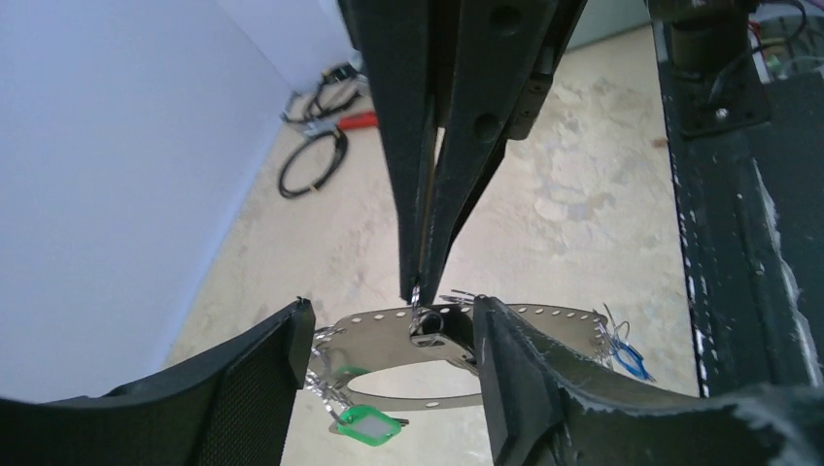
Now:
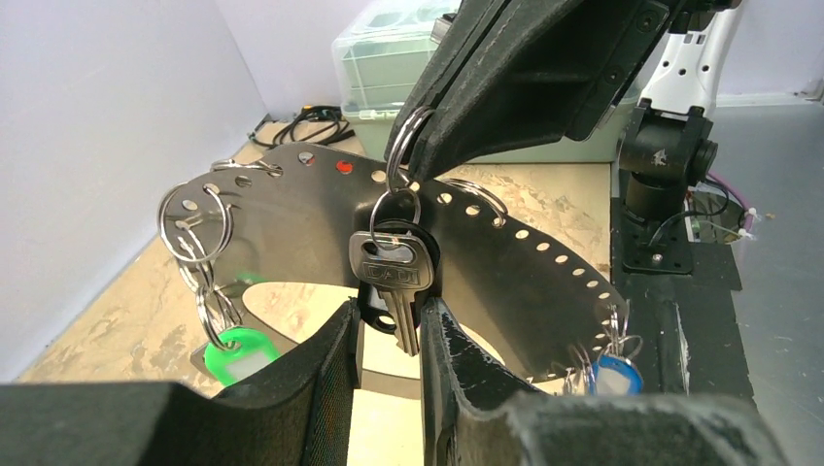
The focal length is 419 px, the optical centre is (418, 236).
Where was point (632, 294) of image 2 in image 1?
[697, 163]
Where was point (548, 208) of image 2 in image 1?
[586, 96]
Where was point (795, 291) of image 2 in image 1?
out of view
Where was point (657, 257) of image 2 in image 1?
[722, 113]
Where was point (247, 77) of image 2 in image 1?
[263, 61]
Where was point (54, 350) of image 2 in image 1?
[176, 348]
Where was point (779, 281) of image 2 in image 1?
out of view
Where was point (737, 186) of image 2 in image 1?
out of view
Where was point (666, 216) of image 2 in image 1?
[725, 61]
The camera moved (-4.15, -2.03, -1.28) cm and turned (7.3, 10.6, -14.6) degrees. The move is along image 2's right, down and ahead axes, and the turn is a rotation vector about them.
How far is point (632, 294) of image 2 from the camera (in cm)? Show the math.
Match in image 1: (697, 163)
Lens distortion: small
Without the rotation = (697, 163) rotated by (-7.3, -10.6, 14.6) degrees = (598, 277)
Shift in x = 598 − 632 = -34 px
Pixels from centre = 598 − 418 = 180 px
Depth = (focal length × move right − pixels from centre × move ahead) / shift = (419 × (-4.15) − 180 × (-1.28)) / (-34) = (-1738.85 − (-230.4)) / (-34) = -1508.45 / (-34) = 44.4 cm
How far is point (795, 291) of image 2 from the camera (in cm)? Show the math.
Match in image 1: out of view, so can't triangulate
Depth by eye ≈ 41.4 cm
